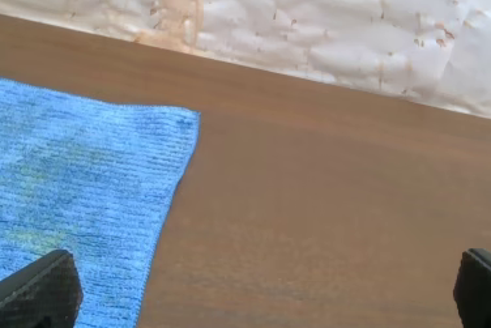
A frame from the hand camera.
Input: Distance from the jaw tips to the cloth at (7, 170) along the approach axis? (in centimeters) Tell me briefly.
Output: Approx. 19.7 cm.
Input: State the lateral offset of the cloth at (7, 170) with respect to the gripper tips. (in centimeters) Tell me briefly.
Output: 21.3 cm left to line up with the cloth at (7, 170).
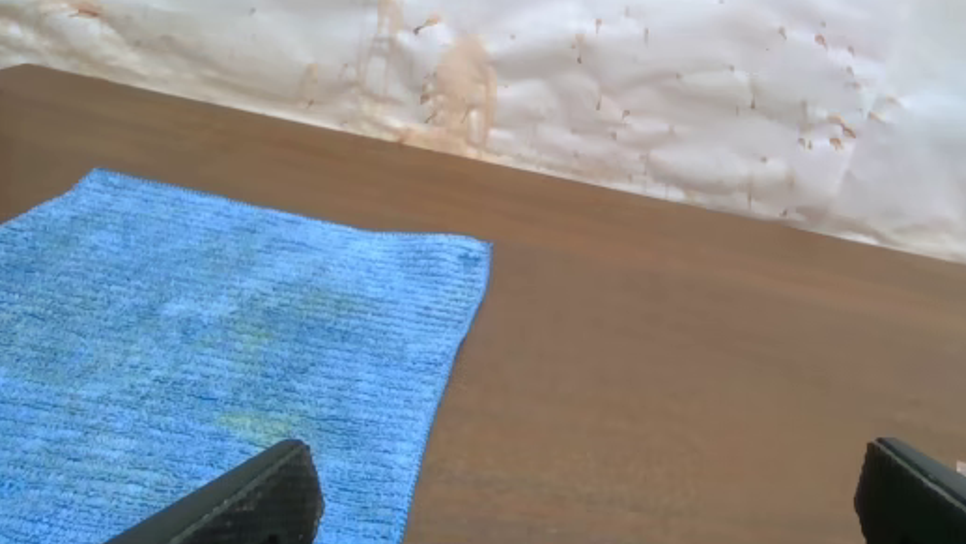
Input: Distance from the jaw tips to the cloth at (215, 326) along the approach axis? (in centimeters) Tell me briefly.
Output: Approx. 19.7 cm.
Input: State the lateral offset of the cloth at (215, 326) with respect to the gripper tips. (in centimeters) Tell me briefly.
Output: 21.3 cm left to line up with the cloth at (215, 326).
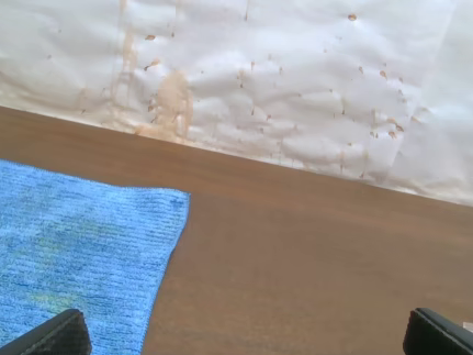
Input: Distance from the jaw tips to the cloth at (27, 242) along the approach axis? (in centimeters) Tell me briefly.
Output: Approx. 19.7 cm.
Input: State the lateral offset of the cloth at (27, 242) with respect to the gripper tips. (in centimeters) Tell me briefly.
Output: 21.3 cm left to line up with the cloth at (27, 242).
